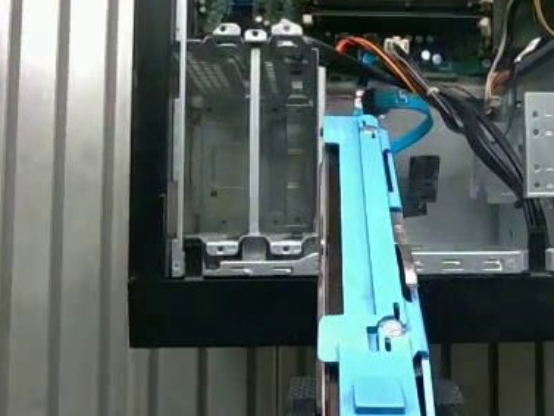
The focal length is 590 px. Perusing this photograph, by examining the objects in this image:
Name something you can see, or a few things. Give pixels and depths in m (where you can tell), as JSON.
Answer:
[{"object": "computer case", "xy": [453, 312], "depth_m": 0.305}, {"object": "slatted table", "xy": [11, 260], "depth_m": 0.493}, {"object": "disk", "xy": [371, 260], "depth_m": 0.159}, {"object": "empty grey cage", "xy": [250, 152]}]

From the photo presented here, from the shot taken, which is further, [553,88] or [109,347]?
[109,347]

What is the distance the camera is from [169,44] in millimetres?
314

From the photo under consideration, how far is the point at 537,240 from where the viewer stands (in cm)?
31.0

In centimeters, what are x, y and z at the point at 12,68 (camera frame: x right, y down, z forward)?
(-21.8, -11.6, 49.7)

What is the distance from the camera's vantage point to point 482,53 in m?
0.462

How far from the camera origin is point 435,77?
0.469m

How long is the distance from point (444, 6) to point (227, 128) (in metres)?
0.204

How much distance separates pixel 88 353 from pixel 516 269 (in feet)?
1.126

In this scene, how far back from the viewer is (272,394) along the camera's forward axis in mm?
483

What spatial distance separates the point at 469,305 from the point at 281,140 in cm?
22.9

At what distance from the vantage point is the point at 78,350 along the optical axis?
1.605 ft

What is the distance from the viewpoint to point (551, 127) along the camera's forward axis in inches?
12.43

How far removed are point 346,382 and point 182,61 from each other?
238mm

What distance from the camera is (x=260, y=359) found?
48.4 cm

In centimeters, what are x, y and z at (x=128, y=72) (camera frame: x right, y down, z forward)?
(-12.2, -11.3, 49.3)

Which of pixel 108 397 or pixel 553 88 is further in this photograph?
pixel 108 397

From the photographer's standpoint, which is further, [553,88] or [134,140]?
[553,88]
